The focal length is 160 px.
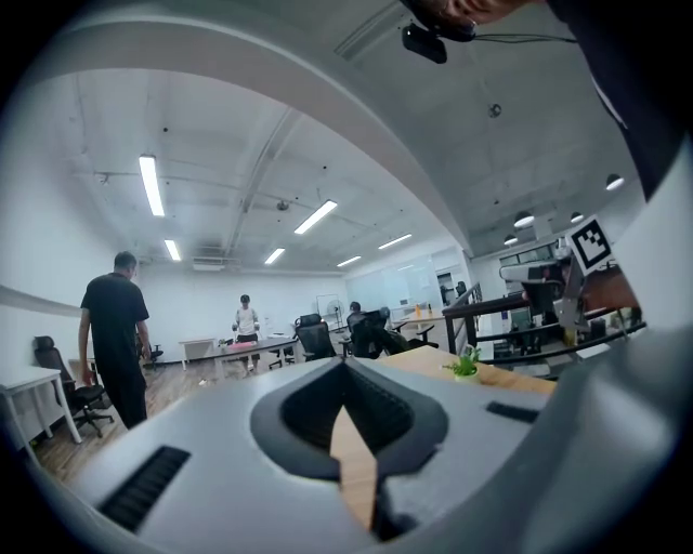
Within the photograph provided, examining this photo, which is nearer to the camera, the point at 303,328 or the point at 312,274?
the point at 303,328

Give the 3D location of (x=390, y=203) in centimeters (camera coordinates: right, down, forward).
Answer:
(121.7, -202.6, 417.4)

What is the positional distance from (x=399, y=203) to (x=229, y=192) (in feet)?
13.474

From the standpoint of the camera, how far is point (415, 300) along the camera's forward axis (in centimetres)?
549.5

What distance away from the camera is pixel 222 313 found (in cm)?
433.7

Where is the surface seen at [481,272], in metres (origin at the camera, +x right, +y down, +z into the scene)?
(6.440, -0.262, 6.481)

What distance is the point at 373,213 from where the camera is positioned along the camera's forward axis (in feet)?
14.989

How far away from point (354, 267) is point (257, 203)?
4.501 m

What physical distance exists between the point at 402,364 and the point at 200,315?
5.597 m

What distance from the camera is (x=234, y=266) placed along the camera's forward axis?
453.4 centimetres

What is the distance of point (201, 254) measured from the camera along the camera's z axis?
12.707 feet

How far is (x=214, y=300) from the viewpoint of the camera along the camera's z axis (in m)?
4.277

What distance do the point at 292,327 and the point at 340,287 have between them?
257.2 cm

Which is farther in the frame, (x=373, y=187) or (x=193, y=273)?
(x=193, y=273)

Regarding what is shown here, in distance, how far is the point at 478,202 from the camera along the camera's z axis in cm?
409.1

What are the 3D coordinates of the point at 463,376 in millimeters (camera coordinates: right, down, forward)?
(430, 360, 466)

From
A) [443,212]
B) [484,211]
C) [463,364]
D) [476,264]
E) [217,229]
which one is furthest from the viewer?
[476,264]

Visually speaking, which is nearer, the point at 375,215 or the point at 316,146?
the point at 316,146

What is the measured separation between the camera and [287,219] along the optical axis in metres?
3.930

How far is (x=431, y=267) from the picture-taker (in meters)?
5.338

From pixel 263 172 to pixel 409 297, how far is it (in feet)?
18.132

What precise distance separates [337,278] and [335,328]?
2.069 meters

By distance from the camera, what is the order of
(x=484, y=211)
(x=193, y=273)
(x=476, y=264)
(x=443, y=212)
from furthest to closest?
(x=476, y=264) → (x=484, y=211) → (x=193, y=273) → (x=443, y=212)
